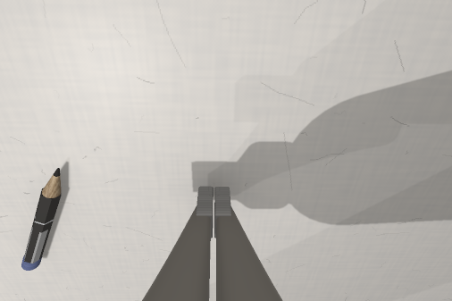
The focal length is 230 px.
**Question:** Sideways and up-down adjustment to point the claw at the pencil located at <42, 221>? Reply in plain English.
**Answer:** Lining the jaws up with the pencil located at <42, 221> requires a translation of 0.102 m to the left and 0.014 m down.

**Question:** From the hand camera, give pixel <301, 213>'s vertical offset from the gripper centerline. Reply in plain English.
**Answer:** In the end effector frame, the vertical misalignment between the approach axis and pixel <301, 213> is 0.021 m down.

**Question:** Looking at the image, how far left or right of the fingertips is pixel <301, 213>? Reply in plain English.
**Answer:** The off-center distance of pixel <301, 213> from the gripper centerline is 0.057 m to the right.

